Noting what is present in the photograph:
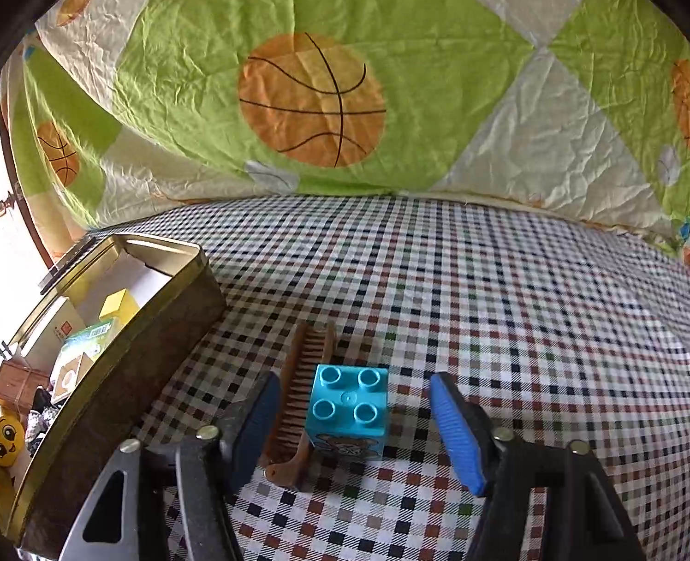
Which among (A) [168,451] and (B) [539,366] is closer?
(A) [168,451]

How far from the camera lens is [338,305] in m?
0.20

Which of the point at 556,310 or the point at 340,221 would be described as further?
the point at 340,221

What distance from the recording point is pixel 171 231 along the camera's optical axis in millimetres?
336

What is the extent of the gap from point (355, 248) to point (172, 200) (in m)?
0.32

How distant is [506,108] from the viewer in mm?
213

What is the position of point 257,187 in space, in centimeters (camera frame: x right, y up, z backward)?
(-11.5, 12.4, -35.0)

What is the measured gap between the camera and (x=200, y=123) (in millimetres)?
272

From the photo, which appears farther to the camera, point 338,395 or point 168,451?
point 338,395

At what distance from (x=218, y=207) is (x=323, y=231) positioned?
0.18 meters

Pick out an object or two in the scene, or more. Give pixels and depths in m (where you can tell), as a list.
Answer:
- brown box (20, 384)
- yellow smiley toy (2, 437)
- turquoise brick (348, 412): 0.100 m
- gold tin tray (133, 331): 0.130 m
- brown comb (300, 396): 0.133 m

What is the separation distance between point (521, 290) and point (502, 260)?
0.04 metres

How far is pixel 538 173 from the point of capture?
0.25m

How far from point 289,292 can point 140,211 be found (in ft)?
1.23

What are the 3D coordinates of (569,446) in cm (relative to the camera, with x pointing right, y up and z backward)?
(6.7, -4.8, -5.3)

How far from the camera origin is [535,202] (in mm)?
275

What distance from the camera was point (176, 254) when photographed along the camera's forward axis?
0.21 metres

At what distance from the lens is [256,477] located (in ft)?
0.36
